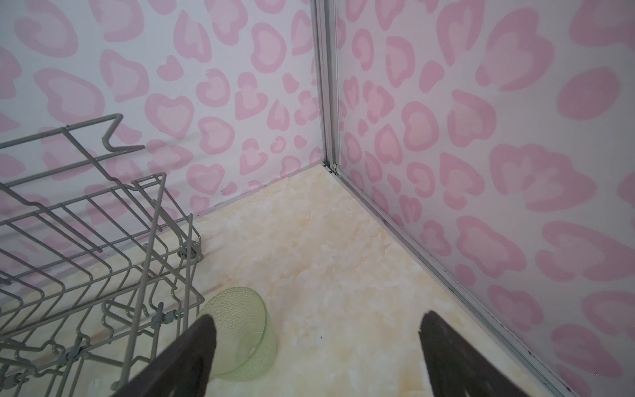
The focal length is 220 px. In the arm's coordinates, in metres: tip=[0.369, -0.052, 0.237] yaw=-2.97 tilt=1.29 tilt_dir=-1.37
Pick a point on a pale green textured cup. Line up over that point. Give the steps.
Pale green textured cup: pixel (236, 309)
Going straight down, the gripper lands: below the picture
Gap right in the picture ≈ -0.114 m
Gap up in the picture ≈ 0.079 m
Picture right, in the arm's axes = (cos(yaw), sin(yaw)) = (cos(-2.97), sin(-2.97)) = (-0.985, -0.171)
Picture up, in the arm's axes = (-sin(yaw), cos(yaw)) = (0.171, -0.985)
Move = gap right × picture right + gap up × picture up = -0.114 × (-0.985, -0.171) + 0.079 × (0.171, -0.985) = (0.126, -0.058) m
New position = tip + move = (0.369, -0.052) + (0.126, -0.058) = (0.495, -0.110) m
Distance to move = √(0.126² + (-0.058)²) = 0.139 m
Lined up before moving (within 0.02 m)? 0.139 ≥ 0.02, so no
